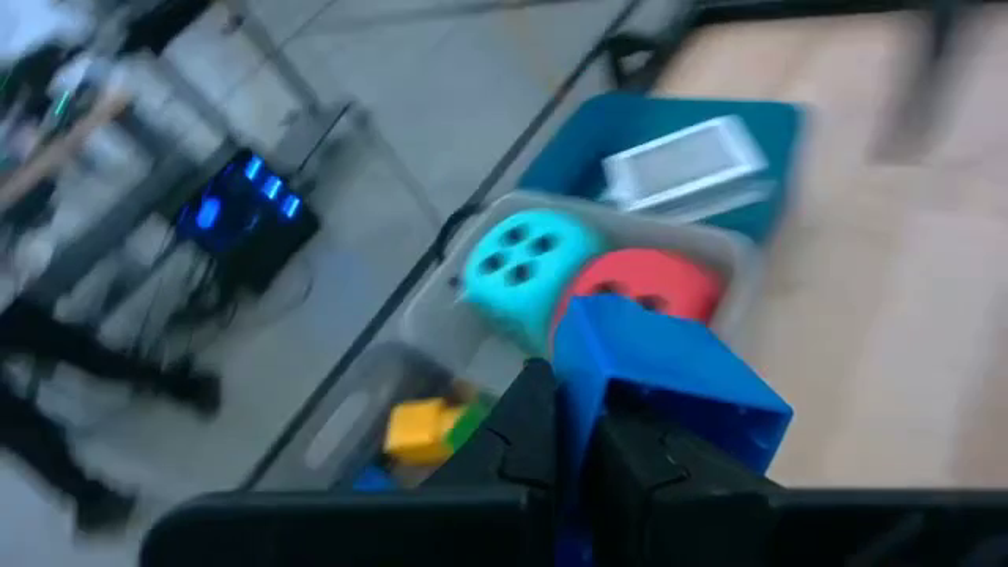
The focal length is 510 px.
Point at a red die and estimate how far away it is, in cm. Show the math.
Pixel: (652, 276)
Edge pixels: (565, 290), (719, 283)
Size in the image = sqrt((719 - 565)**2 + (290 - 283)**2) = 154 px
True size ~ 8.5 cm
Depth = focal length * true size / size in the image = 510 * 8.5 / 154 = 28.1 cm
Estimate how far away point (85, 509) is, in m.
1.842
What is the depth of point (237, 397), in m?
1.881
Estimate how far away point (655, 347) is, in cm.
9.3
